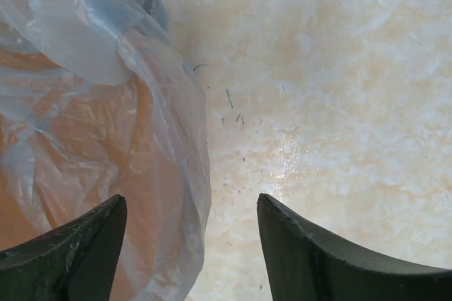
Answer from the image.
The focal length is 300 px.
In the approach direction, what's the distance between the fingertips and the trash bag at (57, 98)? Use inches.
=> Around 6.3 inches forward.
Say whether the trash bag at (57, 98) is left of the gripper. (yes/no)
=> Yes
